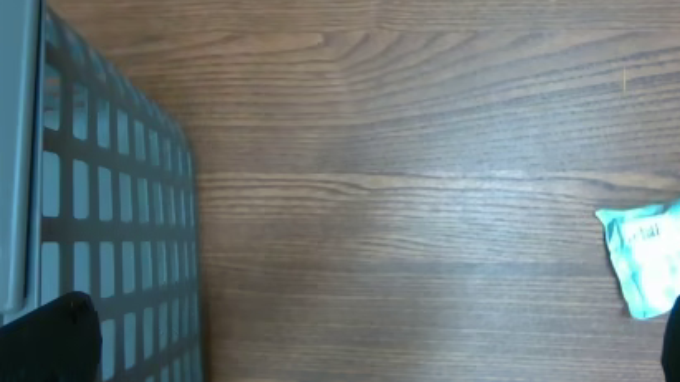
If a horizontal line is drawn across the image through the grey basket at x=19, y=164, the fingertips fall below it.
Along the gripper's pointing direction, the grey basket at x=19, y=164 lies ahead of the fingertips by 75 millimetres.
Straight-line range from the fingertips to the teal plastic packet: 398 millimetres.
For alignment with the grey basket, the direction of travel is left.
